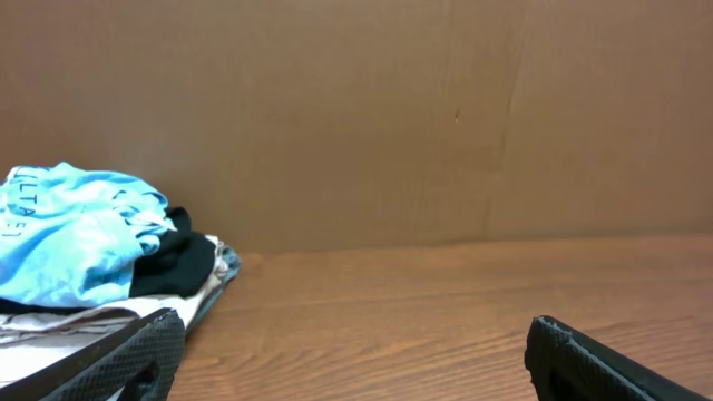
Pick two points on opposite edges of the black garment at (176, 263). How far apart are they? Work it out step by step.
Physical span ≈ 6.2 cm
Edge pixels: (156, 252), (204, 280)
Span in pixels = √((204 − 156)² + (280 − 252)²) = 56 px
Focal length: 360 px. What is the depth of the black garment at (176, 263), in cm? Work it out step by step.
Distance from the camera = focal length × physical span ÷ span in pixels = 360 × 6.2 ÷ 56 = 39.9 cm
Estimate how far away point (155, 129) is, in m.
0.53
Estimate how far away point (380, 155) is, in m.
0.61
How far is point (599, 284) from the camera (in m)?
0.57
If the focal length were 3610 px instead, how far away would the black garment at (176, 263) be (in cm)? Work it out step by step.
Distance from the camera = focal length × physical span ÷ span in pixels = 3610 × 6.2 ÷ 56 = 399.7 cm
